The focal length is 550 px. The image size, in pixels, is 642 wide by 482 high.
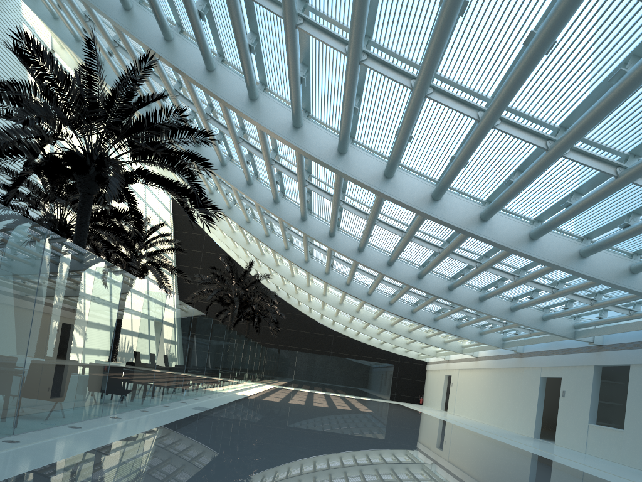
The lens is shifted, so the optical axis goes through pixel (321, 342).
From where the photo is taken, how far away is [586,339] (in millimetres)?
15966

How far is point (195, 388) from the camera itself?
17.2m

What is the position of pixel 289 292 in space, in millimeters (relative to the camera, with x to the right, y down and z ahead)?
(-1987, -3137, 34300)

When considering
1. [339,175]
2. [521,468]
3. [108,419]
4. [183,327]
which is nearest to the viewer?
[108,419]

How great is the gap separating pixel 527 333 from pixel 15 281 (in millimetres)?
17041

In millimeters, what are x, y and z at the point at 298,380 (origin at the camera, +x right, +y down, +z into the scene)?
(-1599, 2715, 39280)

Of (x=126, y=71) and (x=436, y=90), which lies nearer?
(x=436, y=90)

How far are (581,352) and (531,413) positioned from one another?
4.00m

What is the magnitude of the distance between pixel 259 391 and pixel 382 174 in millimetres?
19137

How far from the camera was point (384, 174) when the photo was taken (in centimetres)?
995

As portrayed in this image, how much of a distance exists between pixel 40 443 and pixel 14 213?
275 centimetres

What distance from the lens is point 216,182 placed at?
63.1 ft

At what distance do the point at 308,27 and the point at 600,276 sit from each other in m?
6.61

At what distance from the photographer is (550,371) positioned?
63.2ft

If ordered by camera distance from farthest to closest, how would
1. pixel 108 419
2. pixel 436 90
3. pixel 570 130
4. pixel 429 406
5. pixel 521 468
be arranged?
pixel 429 406, pixel 521 468, pixel 108 419, pixel 436 90, pixel 570 130

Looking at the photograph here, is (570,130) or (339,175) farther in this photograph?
(339,175)

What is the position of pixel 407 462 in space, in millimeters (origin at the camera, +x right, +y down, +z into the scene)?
(1496, 2081, 9488)

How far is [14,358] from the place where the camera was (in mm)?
6636

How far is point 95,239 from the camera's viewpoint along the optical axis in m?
16.8

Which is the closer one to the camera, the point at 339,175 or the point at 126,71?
the point at 339,175

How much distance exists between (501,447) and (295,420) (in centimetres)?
564

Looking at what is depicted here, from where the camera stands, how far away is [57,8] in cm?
1483

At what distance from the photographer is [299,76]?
27.3 feet
